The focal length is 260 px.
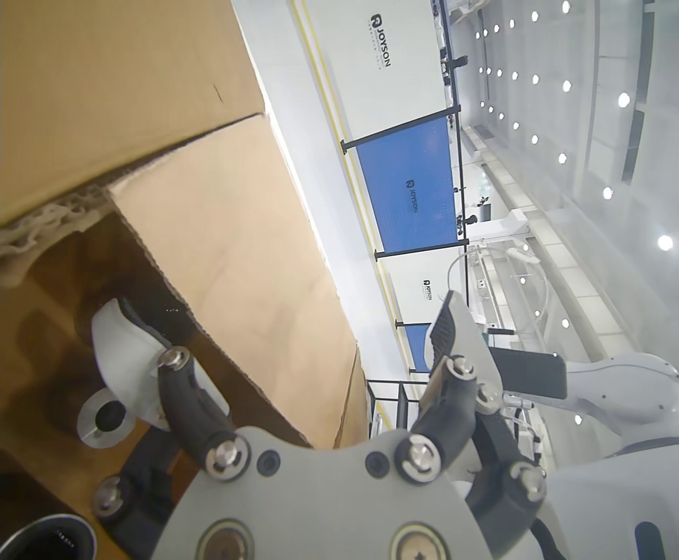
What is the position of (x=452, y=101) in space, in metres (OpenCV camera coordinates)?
(1.139, -1.627, 2.171)

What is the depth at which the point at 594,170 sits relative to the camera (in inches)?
160.98

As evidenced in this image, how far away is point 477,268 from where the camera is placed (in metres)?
5.831

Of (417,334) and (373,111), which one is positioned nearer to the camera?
(373,111)

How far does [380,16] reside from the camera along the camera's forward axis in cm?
187.0

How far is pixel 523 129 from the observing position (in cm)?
527.1

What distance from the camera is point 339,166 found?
2.732m

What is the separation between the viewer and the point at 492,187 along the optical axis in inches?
228.37

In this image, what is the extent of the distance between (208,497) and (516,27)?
7.697 m

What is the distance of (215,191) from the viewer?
0.105 metres

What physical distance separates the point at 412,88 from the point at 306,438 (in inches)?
109.30

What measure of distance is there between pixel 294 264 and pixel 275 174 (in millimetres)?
55

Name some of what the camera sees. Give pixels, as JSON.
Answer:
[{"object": "small white ring", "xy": [102, 422]}]

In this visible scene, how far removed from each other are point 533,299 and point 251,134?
21.545ft

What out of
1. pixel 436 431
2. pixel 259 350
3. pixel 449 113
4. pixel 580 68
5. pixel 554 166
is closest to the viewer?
pixel 436 431

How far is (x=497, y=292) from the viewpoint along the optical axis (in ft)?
17.708

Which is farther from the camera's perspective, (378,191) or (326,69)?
(378,191)

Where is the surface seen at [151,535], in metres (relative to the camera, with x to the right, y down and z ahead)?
(-0.043, 0.063, 0.057)
